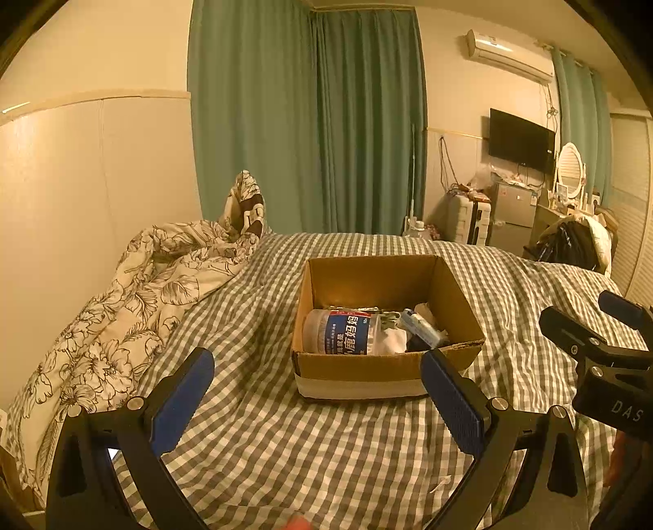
1. depth of the surface at [320, 187]
(Unit: centimeters) Answer in JSON.
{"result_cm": 218.8}
2. depth of the surface at [393, 484]
(Unit: centimeters) Answer in JSON.
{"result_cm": 19.3}
3. depth of the surface at [370, 131]
(Unit: centimeters) Answer in JSON.
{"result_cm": 189.7}
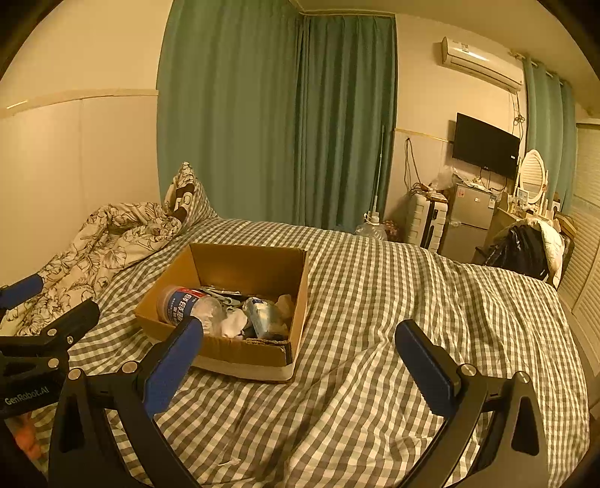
4. depth of the surface at [437, 316]
(Unit: centimeters) Answer in JSON.
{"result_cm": 36.4}
5. depth of the surface at [474, 258]
(Unit: centimeters) Answer in JSON.
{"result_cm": 130.0}
6. depth of the surface at [438, 370]
(Unit: centimeters) Answer in JSON.
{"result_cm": 6.5}
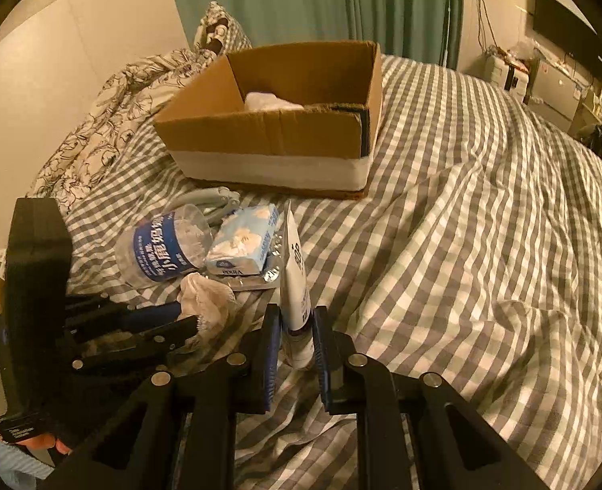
7. depth of the surface at [162, 352]
(Unit: centimeters) Answer in JSON.
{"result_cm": 13.0}
8. depth of the surface at [353, 394]
(Unit: centimeters) Answer in JSON.
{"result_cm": 6.3}
9. depth of the surface at [446, 198]
(Unit: centimeters) Answer in JSON.
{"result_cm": 17.5}
